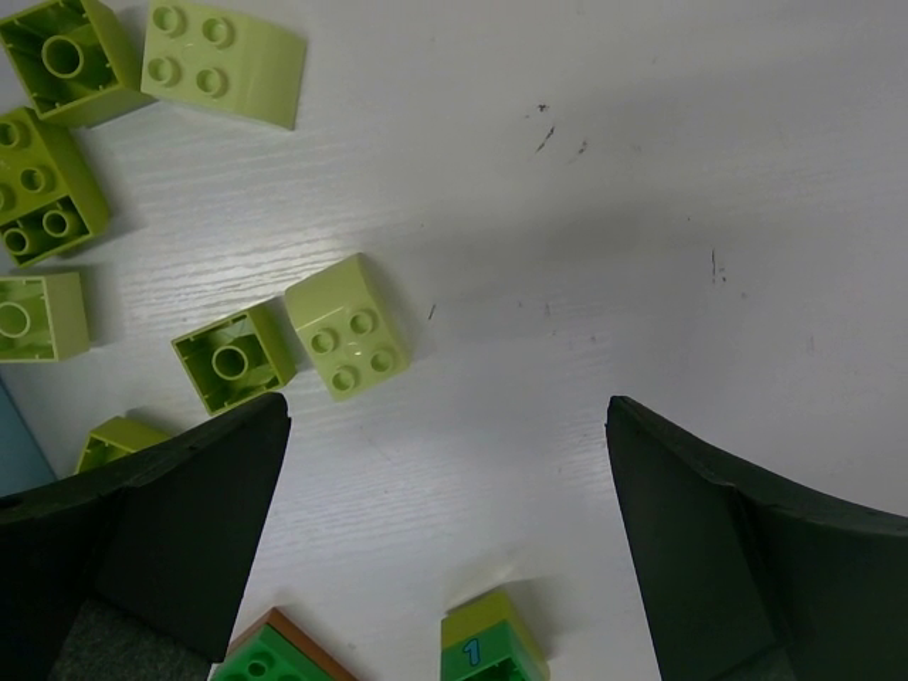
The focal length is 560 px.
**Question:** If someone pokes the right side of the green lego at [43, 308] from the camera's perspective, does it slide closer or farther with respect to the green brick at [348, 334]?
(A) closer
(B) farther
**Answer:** (B) farther

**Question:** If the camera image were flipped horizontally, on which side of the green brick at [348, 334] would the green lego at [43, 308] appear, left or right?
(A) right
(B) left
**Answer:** (A) right

